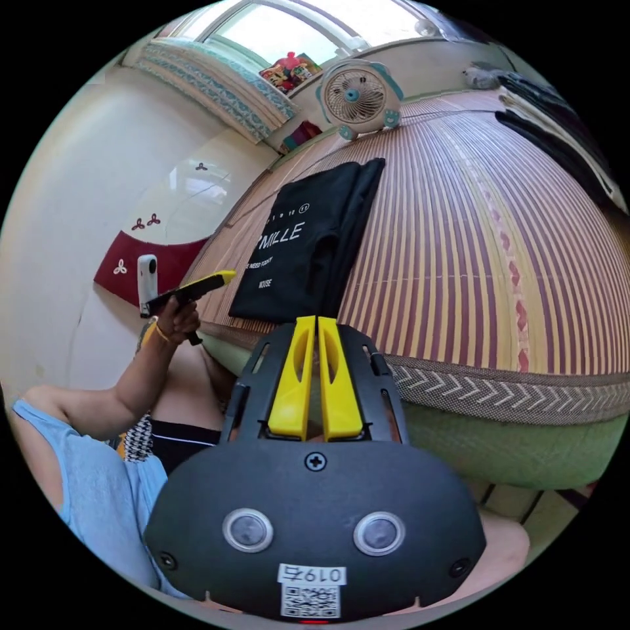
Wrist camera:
Prompt: Compare the depth of point x=470, y=253 and point x=186, y=234. Which is farther? Tell me briefly.
Response: Point x=186, y=234 lies farther out.

Prompt: what is distance of point x=171, y=267 to the camera
Report lengths in meters. Tell me briefly.
Response: Depth: 1.41 m.

Prompt: Is point x=222, y=168 nearer to the point the photo was taken from than point x=463, y=422? Yes or no?
Response: No

Prompt: Now find how far point x=470, y=253 is from point x=186, y=234. Report lengths in meters. Tell me briefly.
Response: About 2.13 m, straight-line.

